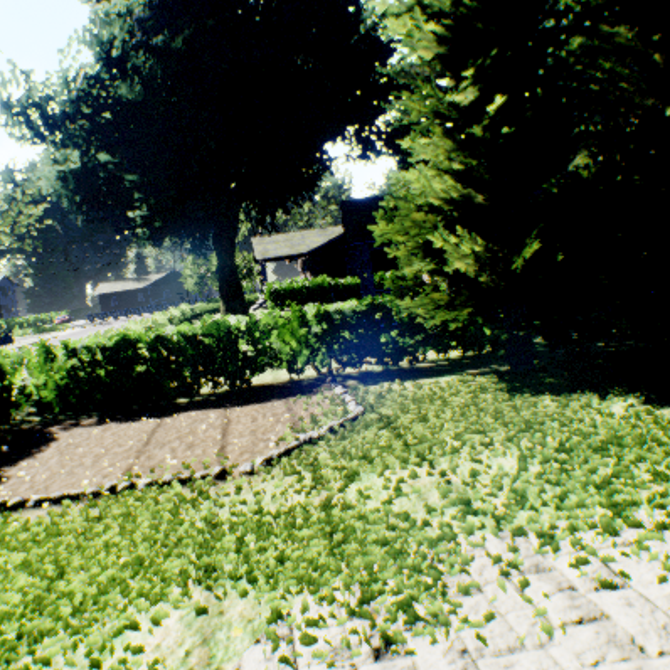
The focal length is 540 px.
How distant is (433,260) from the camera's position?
1181cm

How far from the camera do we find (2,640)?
160 inches

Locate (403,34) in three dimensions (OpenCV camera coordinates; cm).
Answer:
(128, -593, 1065)

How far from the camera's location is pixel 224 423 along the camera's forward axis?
1019 cm

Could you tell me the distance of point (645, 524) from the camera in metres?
5.25

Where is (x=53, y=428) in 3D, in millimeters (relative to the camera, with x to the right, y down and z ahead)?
(-6297, 2080, 11310)

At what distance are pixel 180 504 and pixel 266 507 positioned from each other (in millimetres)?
1100

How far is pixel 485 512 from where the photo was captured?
566 centimetres

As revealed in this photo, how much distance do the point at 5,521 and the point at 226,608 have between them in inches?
150

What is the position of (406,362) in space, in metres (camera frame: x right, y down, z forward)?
(1.73, 0.68, 14.28)

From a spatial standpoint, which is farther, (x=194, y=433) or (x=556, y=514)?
(x=194, y=433)

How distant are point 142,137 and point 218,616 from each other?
71.4 feet

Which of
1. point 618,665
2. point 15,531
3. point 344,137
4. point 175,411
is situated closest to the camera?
point 618,665

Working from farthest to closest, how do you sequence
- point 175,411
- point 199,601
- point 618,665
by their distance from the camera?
point 175,411, point 199,601, point 618,665

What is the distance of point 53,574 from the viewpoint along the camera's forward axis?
4.90 meters

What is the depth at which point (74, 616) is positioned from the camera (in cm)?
439

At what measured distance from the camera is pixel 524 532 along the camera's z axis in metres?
5.17

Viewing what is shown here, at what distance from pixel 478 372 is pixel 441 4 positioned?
730 cm

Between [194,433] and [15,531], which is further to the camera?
[194,433]

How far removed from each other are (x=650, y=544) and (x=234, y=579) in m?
3.46

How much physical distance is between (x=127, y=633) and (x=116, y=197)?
2758 cm

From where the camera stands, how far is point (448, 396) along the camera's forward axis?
10089mm

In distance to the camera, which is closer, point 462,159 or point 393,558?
point 393,558
